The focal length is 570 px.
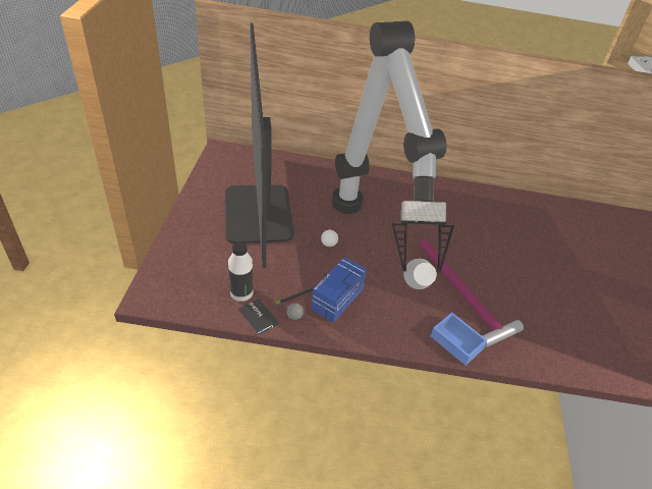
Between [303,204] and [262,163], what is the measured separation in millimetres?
486

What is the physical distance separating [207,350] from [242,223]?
0.969 meters

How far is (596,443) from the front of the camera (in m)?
1.850

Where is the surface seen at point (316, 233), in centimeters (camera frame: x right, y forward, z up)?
(-2.5, 147.8, 2.8)

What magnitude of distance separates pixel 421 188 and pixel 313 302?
34.8cm

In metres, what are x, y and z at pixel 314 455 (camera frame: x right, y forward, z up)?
(-0.041, 1.996, -0.743)

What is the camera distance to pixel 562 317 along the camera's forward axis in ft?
4.381

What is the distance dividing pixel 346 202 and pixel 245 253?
0.405 meters

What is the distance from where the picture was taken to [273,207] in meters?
1.523

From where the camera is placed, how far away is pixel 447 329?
50.44 inches

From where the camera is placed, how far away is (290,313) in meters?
1.253

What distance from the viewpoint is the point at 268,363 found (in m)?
2.253

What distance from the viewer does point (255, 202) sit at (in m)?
1.532

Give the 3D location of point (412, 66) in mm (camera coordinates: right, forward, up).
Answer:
(175, 1139, 361)

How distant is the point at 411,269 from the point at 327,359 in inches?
46.51

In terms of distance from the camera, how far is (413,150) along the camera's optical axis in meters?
1.195

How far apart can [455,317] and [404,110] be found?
0.474 meters

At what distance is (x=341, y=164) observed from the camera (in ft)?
4.741
